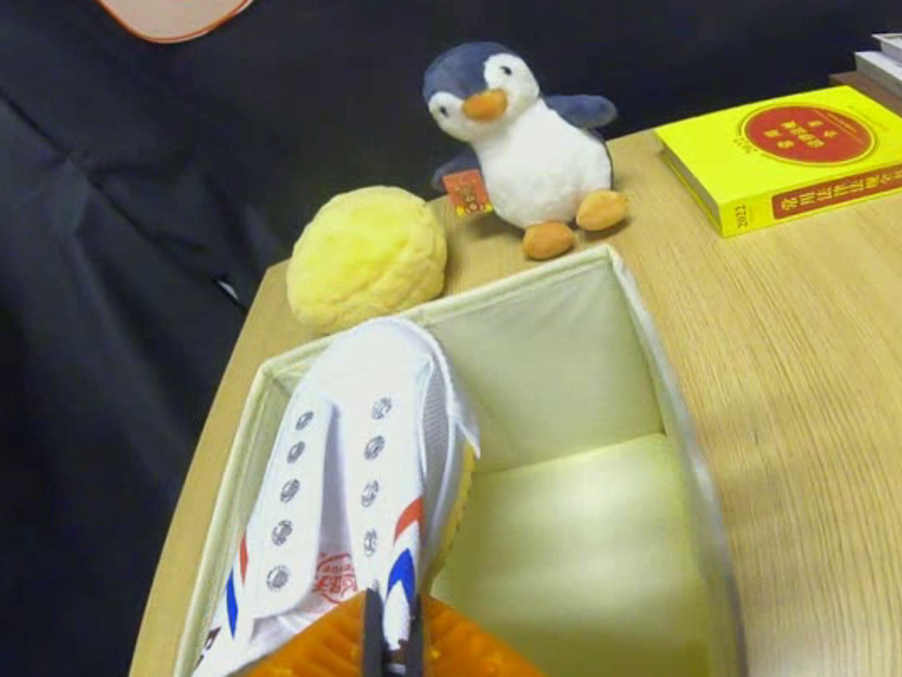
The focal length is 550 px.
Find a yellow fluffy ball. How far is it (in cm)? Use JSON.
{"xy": [367, 256], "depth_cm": 46.9}
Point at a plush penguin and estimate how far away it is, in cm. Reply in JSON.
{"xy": [526, 152], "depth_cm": 44.0}
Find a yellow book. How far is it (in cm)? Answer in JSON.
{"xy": [798, 155], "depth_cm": 35.4}
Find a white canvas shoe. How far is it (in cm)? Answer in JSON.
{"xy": [341, 488], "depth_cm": 16.4}
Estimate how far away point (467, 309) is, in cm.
24.6
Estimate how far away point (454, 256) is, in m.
0.576
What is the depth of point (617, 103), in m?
0.611
